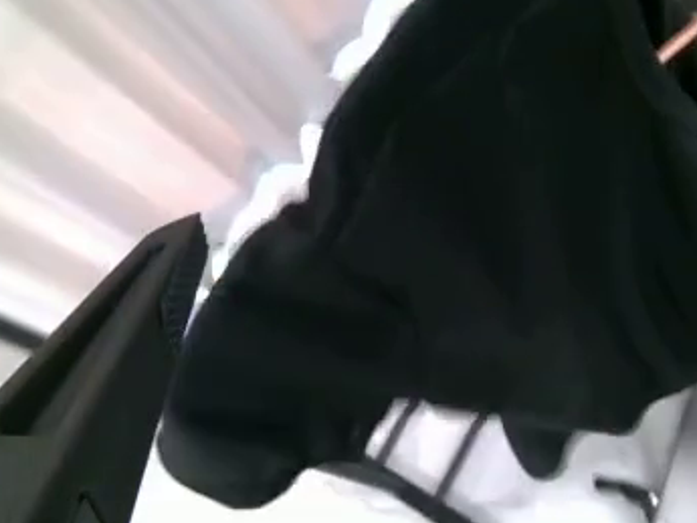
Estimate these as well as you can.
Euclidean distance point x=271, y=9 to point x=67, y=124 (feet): 2
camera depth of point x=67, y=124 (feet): 4
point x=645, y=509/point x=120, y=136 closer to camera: point x=645, y=509
